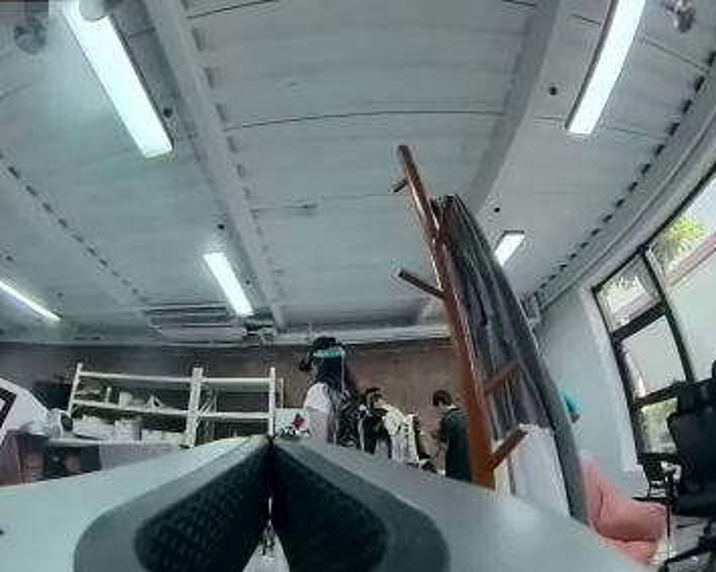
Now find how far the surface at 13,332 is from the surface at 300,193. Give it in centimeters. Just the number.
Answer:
616.7
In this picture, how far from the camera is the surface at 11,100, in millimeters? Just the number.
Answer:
919
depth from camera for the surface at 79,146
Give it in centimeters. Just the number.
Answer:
138.5
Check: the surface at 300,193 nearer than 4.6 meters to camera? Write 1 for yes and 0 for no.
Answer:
1
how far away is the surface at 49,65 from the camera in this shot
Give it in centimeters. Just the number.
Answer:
89.1
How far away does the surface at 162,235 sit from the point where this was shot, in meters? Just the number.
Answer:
2.306
